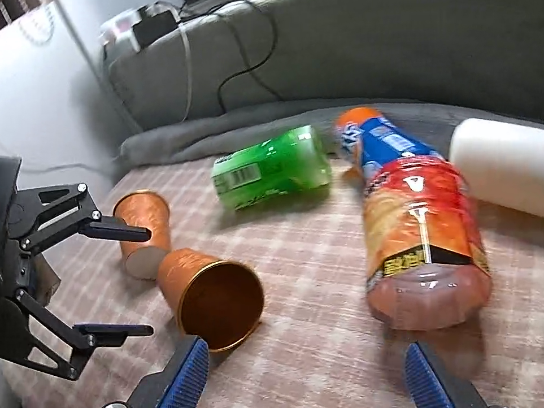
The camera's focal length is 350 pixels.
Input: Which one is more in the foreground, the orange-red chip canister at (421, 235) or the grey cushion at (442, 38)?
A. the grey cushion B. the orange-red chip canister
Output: B. the orange-red chip canister
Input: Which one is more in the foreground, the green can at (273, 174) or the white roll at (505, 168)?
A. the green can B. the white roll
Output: B. the white roll
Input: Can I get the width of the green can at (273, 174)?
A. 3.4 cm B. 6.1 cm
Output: B. 6.1 cm
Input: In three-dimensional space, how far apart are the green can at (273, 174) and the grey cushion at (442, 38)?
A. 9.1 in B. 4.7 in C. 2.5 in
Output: A. 9.1 in
